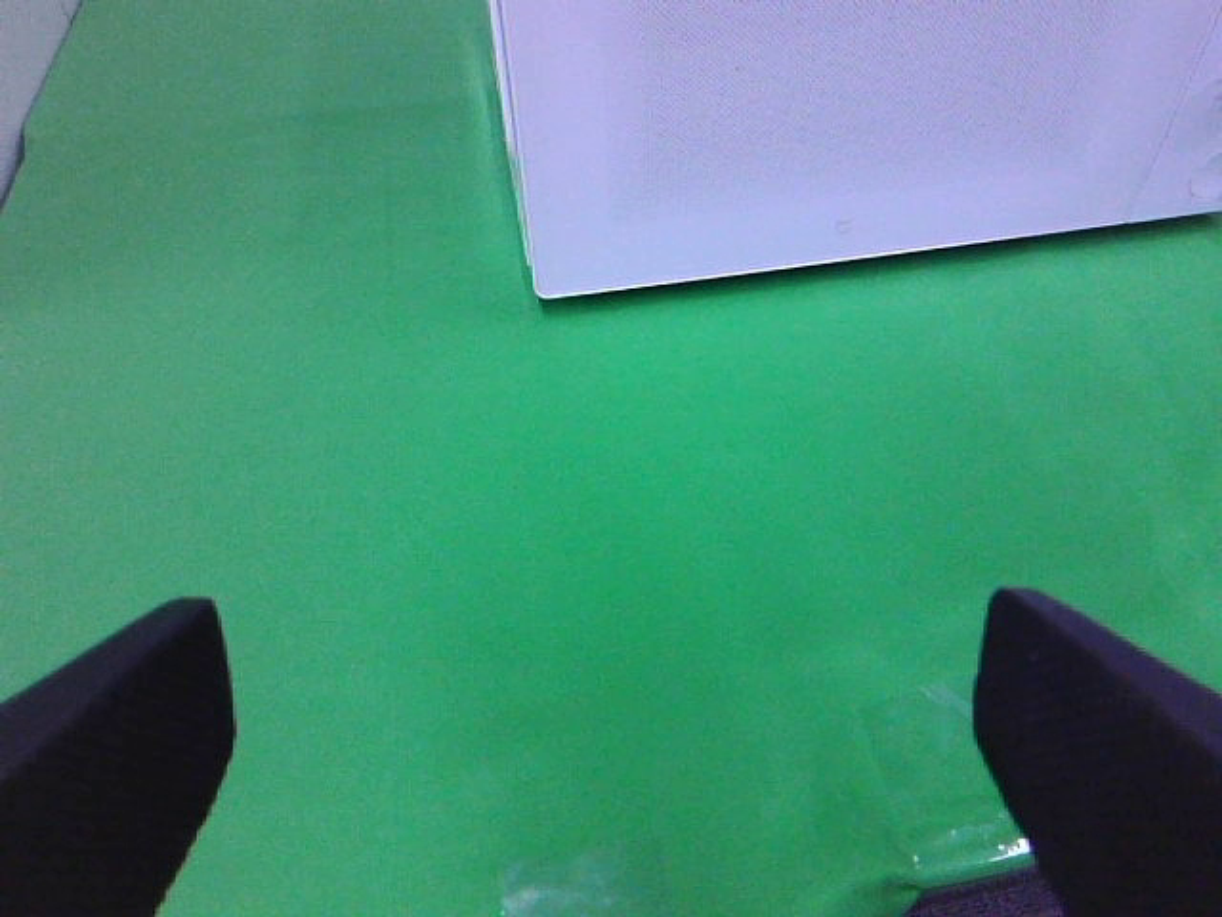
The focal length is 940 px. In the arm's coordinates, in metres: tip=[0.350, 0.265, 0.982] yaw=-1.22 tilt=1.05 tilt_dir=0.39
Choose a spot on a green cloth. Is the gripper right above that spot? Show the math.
Green cloth: pixel (604, 587)
Going straight down, the gripper lands: below the picture
Offset right in the picture ≈ -0.014 m
Offset up in the picture ≈ 0.154 m
Picture right, in the arm's axes = (cos(yaw), sin(yaw)) = (cos(-1.22), sin(-1.22)) = (0.344, -0.939)
Picture up, in the arm's axes = (-sin(yaw), cos(yaw)) = (0.939, 0.344)
Move = offset right * picture right + offset up * picture up = -0.014 * (0.344, -0.939) + 0.154 * (0.939, 0.344) = (0.140, 0.066) m
New position = tip + move = (0.350, 0.265) + (0.140, 0.066) = (0.490, 0.331) m
Length of the move = sqrt(0.140^2 + 0.066^2) = 0.155 m
Lined up (within 0.02 m)? 0.155 >= 0.02, so no
